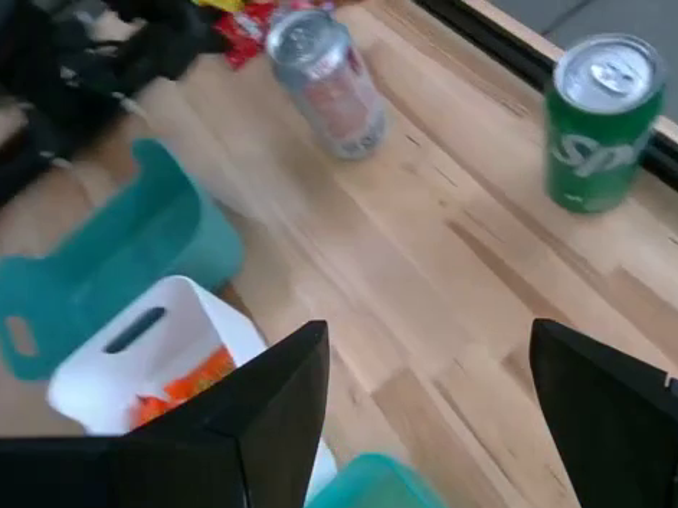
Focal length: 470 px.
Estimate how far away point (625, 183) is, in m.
0.313
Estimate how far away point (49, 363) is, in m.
0.389
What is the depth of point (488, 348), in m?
0.345
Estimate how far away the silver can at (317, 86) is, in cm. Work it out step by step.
True size ≈ 6.2 cm
Edge pixels: (291, 100), (363, 63)
Apparent size = √((363 − 291)² + (100 − 63)²) = 81 px
Distance from the camera = focal length × true size ÷ apparent size = 470 × 6.2 ÷ 81 = 36.0 cm
